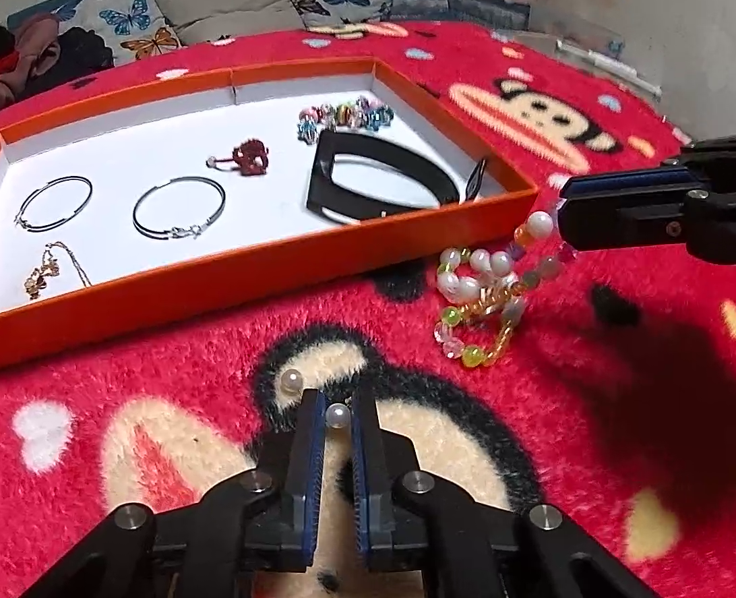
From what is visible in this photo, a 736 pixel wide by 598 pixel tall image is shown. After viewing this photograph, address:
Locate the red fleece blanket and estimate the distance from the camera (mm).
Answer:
(207, 429), 126 mm

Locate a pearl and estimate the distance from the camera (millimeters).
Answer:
[338,416], 129 millimeters

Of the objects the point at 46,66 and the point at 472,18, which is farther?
the point at 472,18

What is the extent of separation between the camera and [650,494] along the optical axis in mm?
121

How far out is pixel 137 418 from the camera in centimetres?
12.2

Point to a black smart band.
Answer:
(380, 182)

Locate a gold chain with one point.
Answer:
(50, 272)

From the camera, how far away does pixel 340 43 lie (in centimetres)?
39.5

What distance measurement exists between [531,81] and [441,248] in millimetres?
326

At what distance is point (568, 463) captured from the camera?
5.10 inches

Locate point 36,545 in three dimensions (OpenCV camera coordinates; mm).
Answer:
(-108, 83, 85)

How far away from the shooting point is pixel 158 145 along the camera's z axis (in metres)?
0.227

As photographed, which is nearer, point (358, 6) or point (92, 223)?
point (92, 223)

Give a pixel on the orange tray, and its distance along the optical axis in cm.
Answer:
[220, 288], 14.6 cm

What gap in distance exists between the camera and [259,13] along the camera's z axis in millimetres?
1382

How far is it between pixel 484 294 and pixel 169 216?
0.153 metres

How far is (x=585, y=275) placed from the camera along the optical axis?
19.8cm

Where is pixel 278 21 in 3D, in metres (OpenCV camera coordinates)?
(-0.357, -1.162, 1.424)

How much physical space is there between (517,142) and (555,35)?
181.4 cm

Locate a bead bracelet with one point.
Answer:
(342, 115)

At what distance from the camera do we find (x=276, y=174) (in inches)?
8.48

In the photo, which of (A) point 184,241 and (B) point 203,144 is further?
(B) point 203,144

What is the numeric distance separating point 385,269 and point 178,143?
16.0 cm
